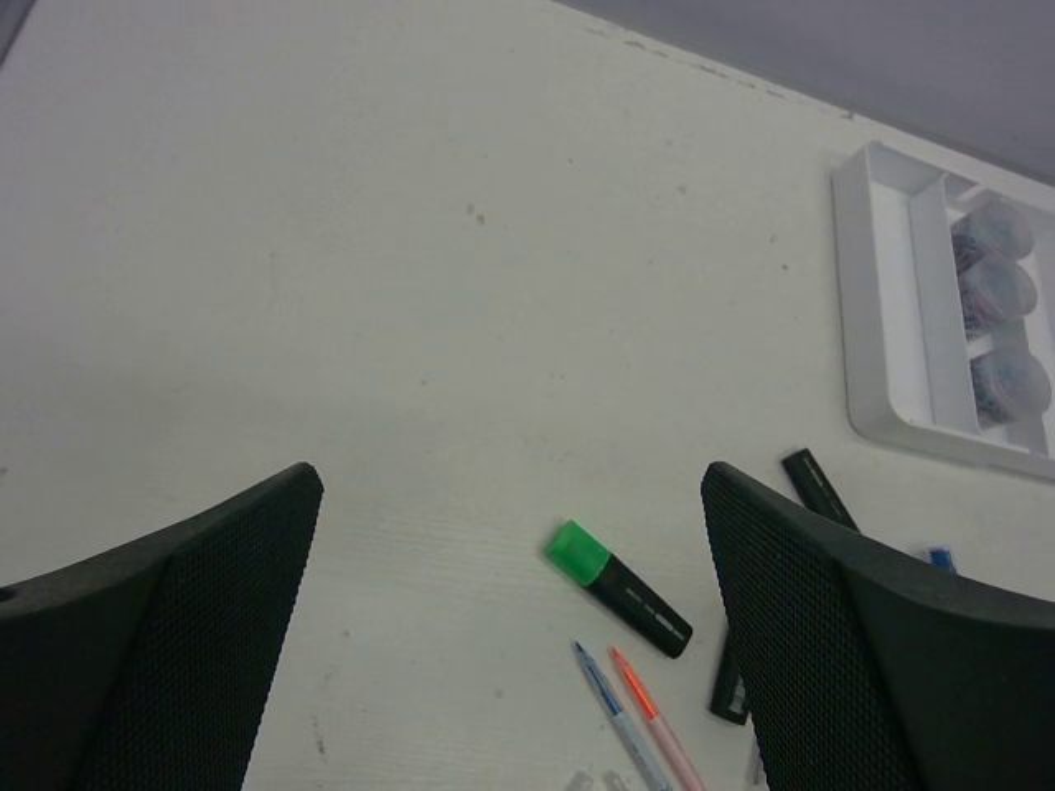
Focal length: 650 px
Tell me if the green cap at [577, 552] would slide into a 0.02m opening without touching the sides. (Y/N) N
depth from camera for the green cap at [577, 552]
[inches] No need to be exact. The depth is 15in.
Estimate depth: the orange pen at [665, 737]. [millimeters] The camera is 376mm from the orange pen at [665, 737].
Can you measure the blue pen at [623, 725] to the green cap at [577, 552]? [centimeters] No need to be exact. approx 10cm
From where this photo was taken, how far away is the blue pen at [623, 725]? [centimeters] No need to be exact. Roughly 37cm from the viewpoint.
